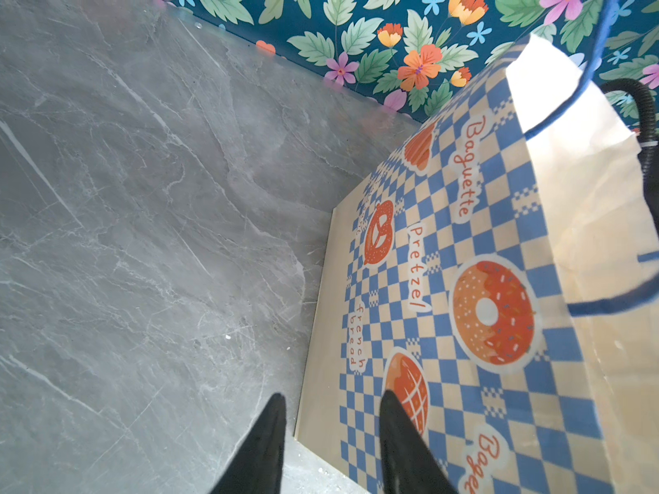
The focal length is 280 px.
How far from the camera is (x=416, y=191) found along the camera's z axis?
0.693ft

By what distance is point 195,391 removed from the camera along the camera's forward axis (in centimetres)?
28.0

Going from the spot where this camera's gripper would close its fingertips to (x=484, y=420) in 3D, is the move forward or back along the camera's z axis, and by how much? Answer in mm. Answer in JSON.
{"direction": "forward", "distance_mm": 34}

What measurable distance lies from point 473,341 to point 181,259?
0.968ft

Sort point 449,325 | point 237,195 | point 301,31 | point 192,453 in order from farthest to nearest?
point 301,31
point 237,195
point 192,453
point 449,325

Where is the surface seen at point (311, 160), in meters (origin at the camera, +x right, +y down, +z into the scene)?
(-0.027, -0.123, 0.423)

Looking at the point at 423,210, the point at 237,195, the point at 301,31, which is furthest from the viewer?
the point at 301,31

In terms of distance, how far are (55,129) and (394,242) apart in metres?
0.368

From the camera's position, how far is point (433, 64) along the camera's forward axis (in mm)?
477

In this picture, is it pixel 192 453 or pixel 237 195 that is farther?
pixel 237 195

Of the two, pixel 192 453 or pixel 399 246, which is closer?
pixel 399 246

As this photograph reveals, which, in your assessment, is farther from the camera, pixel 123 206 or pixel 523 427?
pixel 123 206

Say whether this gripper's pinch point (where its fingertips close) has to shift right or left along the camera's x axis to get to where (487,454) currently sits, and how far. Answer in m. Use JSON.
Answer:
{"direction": "right", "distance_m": 0.072}

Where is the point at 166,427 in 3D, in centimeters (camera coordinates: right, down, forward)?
(-15.4, 16.0, 26.2)

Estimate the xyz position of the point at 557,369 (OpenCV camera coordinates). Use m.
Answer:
(0.091, 0.045, 0.105)

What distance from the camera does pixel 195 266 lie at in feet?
1.028

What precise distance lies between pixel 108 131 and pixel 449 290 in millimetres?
388

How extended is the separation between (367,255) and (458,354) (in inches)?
5.05

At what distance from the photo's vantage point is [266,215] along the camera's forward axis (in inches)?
14.37

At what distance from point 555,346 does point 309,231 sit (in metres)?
0.308

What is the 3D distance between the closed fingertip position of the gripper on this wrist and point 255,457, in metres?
0.034

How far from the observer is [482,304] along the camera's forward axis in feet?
0.457

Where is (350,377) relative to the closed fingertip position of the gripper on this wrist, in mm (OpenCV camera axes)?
(17, 54, 143)

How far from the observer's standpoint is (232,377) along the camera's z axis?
29.7 cm

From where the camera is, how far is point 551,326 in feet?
0.359

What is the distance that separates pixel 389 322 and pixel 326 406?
0.374ft

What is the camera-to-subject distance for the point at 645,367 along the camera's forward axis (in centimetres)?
17.0
